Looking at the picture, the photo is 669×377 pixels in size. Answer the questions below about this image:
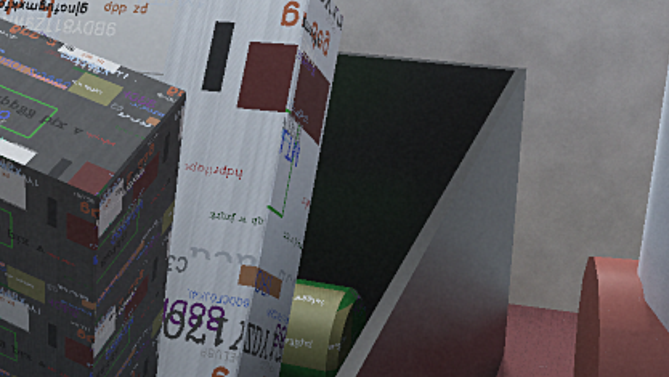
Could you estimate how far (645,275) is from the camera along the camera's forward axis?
0.466 m

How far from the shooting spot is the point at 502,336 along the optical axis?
0.795 m

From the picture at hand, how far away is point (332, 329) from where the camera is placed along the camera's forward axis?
2.313 ft

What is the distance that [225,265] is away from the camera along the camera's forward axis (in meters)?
0.445

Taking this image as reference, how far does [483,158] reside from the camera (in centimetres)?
60.0

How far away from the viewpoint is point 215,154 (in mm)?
458
